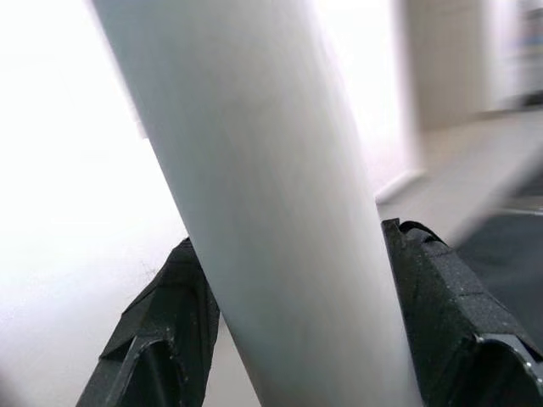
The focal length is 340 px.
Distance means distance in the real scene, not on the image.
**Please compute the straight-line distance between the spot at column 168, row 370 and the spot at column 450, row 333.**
5.0 cm

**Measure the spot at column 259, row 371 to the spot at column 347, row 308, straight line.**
2.2 cm

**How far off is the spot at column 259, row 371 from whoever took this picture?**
6.7 cm

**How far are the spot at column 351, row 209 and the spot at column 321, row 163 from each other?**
1.0 cm

